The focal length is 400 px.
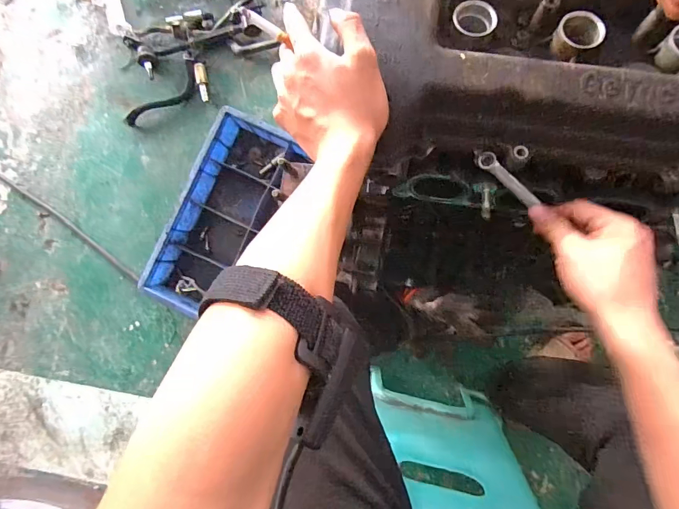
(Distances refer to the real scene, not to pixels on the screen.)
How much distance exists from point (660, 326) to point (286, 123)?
31.8cm

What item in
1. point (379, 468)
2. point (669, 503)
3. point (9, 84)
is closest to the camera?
point (669, 503)

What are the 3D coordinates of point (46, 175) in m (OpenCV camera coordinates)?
(-0.704, -0.193, 0.977)

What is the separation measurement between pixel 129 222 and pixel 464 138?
2.804 feet

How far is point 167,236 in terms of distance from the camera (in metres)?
0.855

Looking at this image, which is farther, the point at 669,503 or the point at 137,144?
the point at 137,144

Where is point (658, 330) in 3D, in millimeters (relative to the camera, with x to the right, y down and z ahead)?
(223, 53, 281)

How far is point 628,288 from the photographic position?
0.956ft

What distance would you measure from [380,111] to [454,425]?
0.602m

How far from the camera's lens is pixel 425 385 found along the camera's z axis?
90.0 centimetres

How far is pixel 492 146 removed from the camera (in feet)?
1.172

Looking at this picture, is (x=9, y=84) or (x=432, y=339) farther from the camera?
(x=9, y=84)

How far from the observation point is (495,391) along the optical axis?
0.881 m

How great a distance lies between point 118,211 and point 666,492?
3.396 ft

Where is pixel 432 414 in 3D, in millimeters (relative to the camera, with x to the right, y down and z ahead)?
(171, 294, 754)

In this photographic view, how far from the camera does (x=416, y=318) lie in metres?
0.891

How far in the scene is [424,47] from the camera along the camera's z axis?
0.316m

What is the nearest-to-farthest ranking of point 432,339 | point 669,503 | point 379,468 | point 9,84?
point 669,503, point 379,468, point 432,339, point 9,84

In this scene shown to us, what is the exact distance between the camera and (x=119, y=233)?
96.4 cm

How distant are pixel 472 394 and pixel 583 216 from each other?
0.636 meters

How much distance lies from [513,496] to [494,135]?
1.549 feet

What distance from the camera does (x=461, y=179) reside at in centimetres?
38.7

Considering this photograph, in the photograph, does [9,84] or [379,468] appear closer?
[379,468]
